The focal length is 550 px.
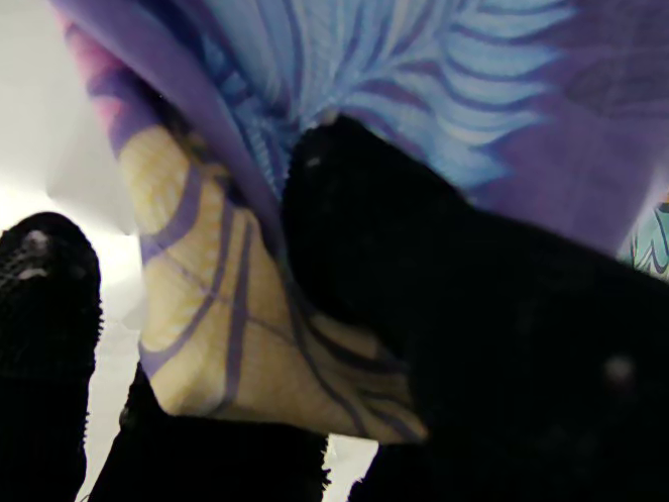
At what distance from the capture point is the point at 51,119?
0.565m

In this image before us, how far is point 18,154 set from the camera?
542 millimetres

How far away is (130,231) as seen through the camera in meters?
0.686

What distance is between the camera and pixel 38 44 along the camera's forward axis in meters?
0.543
